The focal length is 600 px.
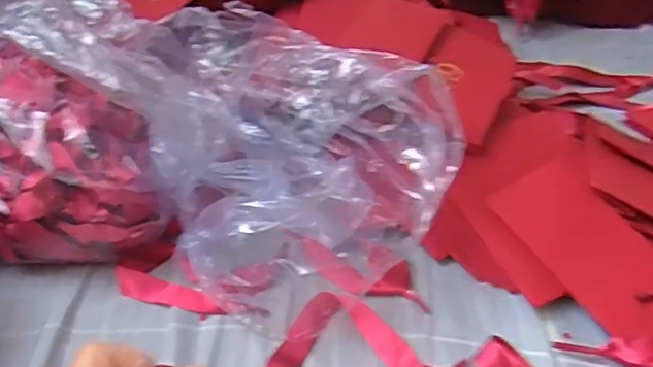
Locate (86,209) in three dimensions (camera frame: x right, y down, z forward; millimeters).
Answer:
(-174, 19, 410)

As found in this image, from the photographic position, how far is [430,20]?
650 millimetres

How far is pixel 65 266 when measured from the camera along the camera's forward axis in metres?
0.45

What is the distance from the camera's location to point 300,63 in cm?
48.7

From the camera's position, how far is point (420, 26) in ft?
2.06

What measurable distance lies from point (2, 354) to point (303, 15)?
384mm

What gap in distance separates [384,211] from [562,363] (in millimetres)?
144

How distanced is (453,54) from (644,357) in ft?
0.88

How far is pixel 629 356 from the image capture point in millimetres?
401

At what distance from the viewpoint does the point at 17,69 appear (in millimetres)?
464

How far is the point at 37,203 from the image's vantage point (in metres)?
0.40

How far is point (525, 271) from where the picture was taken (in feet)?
1.43

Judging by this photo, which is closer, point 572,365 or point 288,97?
point 572,365

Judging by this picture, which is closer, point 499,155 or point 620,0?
point 499,155

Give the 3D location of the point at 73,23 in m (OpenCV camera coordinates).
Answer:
(-0.176, -0.112, 0.397)

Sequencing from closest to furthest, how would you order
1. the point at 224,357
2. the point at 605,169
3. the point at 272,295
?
1. the point at 224,357
2. the point at 272,295
3. the point at 605,169

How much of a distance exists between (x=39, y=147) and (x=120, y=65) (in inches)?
3.39

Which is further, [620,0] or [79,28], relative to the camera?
[620,0]

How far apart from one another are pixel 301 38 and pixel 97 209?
225 millimetres

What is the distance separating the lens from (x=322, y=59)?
1.554 ft

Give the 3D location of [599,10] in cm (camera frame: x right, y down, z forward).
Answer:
(34.3, -22.3, 85.3)

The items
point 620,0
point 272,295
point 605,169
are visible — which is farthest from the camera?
point 620,0

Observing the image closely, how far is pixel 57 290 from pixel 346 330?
21.4 cm
